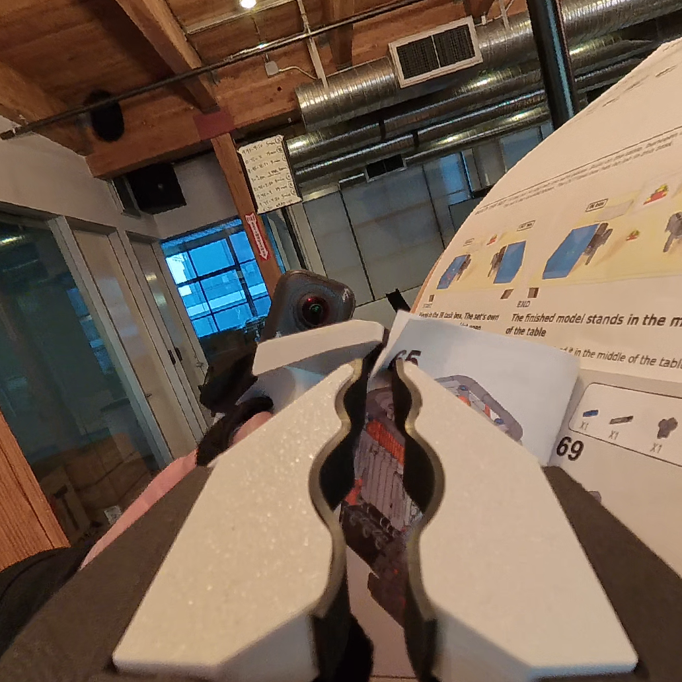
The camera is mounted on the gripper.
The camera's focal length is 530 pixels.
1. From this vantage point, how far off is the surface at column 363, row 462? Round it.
6 inches.
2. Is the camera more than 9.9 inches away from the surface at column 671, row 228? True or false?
False.
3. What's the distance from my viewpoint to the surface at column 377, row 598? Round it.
6 inches.
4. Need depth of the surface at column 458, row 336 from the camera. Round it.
6 inches.
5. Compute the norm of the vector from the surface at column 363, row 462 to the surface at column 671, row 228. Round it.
5 inches.
